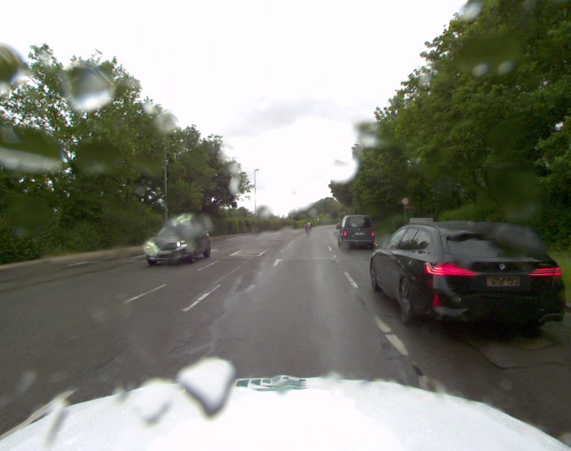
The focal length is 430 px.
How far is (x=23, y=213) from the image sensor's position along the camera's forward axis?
21125 mm

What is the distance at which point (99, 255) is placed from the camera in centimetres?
2145

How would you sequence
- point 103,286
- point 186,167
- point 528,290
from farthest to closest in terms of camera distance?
point 186,167
point 103,286
point 528,290

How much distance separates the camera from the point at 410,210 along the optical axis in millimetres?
38530

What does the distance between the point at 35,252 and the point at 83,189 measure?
19.9 feet

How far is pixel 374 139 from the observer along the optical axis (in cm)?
3868

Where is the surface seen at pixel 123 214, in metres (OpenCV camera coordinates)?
(-10.65, -0.68, 27.30)

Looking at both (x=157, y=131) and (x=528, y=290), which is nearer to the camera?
(x=528, y=290)

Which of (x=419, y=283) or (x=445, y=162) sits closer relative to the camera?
(x=419, y=283)

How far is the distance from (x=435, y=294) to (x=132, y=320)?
4.49 metres

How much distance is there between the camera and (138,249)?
2579 cm

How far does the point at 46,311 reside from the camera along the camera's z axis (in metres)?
7.55

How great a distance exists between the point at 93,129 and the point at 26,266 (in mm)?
8384

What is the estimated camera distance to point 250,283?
10.6 metres

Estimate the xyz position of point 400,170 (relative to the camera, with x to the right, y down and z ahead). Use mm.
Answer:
(9393, -4538, 35611)

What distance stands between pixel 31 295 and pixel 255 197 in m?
59.9

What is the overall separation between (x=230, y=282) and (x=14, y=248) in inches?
571

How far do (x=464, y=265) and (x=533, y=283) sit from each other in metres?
0.92

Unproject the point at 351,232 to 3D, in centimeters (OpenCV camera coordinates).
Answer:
(336, 33, 2243)

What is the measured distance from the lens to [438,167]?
59.3 ft

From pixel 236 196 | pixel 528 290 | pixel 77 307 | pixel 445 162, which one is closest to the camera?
pixel 528 290

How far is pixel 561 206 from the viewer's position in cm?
1789
